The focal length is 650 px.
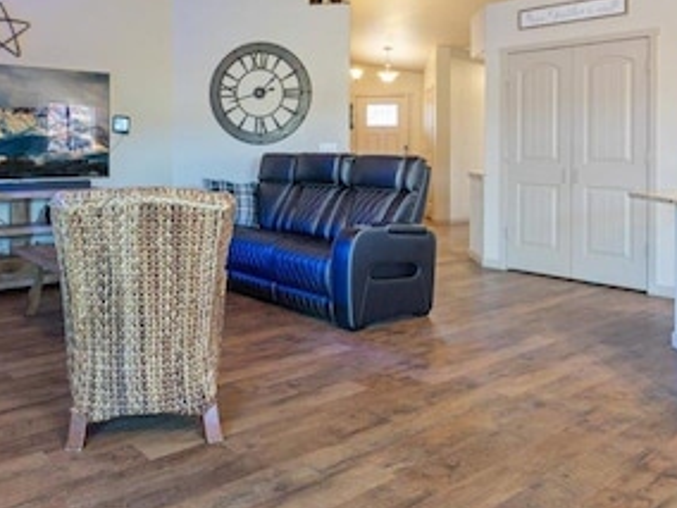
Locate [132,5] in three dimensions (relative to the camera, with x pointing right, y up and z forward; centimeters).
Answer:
(-194, 233, 557)

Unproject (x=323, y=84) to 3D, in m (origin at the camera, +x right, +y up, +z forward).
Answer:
(-0.16, 1.54, 5.69)

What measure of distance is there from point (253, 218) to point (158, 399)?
305 centimetres

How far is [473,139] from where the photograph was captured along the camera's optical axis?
1063cm

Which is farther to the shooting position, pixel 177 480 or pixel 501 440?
pixel 501 440

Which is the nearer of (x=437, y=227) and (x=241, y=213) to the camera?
(x=241, y=213)

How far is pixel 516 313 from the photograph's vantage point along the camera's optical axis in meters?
4.98

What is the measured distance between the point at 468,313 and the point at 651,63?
8.51 feet

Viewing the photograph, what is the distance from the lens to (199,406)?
106 inches

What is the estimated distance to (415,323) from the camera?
462cm

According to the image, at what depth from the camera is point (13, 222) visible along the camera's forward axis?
5.10 meters

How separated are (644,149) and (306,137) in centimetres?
276

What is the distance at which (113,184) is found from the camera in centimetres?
571

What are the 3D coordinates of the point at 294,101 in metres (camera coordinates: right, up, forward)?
(-0.42, 1.40, 5.74)

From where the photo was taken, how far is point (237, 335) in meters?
4.16

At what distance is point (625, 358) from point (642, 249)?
1.99m

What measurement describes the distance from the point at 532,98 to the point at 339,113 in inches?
72.3

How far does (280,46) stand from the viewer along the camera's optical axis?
5.64 metres

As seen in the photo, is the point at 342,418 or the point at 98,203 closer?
the point at 98,203

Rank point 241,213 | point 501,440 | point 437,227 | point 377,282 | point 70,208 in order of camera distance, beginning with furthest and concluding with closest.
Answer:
1. point 437,227
2. point 241,213
3. point 377,282
4. point 501,440
5. point 70,208

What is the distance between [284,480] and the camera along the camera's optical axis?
246cm

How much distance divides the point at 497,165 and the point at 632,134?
1.27 metres

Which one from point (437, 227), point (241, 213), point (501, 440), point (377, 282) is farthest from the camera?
point (437, 227)
